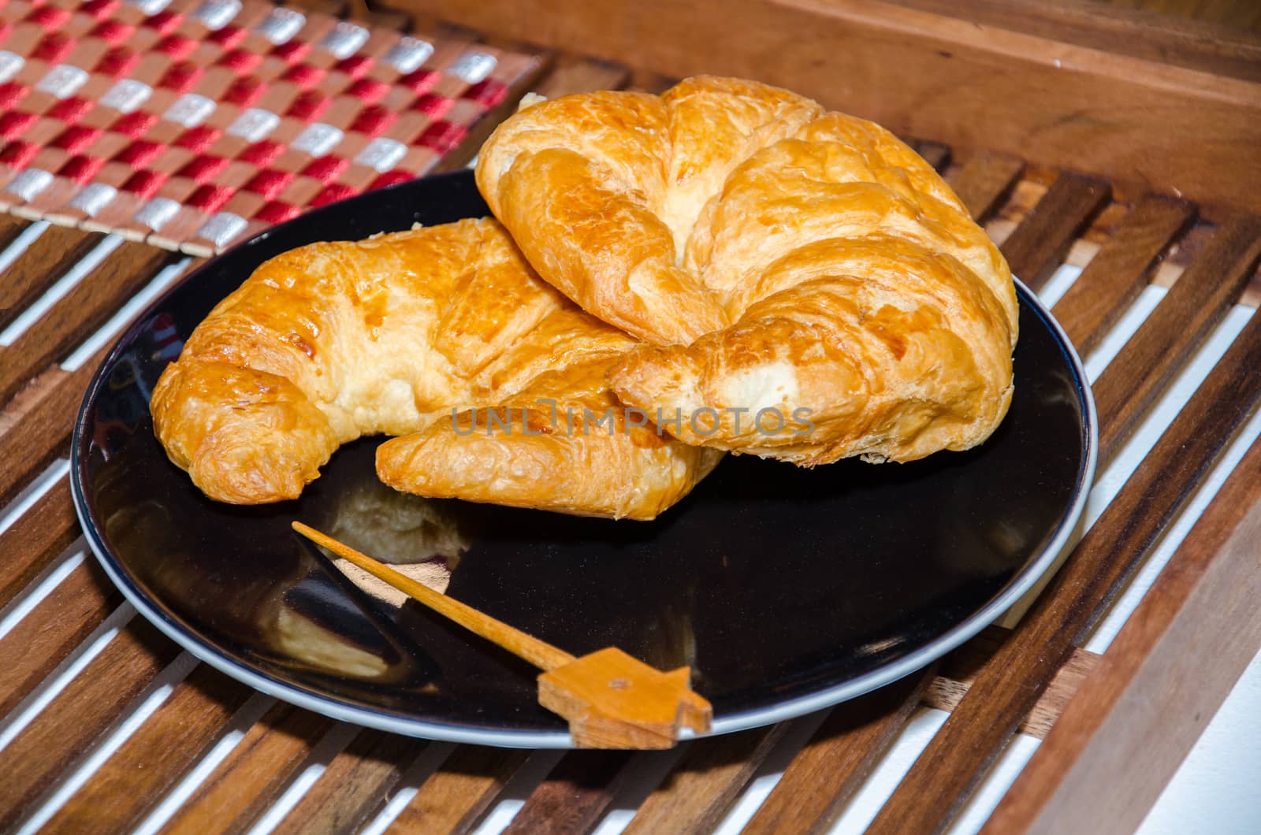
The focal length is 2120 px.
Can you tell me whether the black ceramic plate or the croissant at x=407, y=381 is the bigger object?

the black ceramic plate

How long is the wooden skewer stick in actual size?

9.8 centimetres

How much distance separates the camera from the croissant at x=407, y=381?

54.8 centimetres

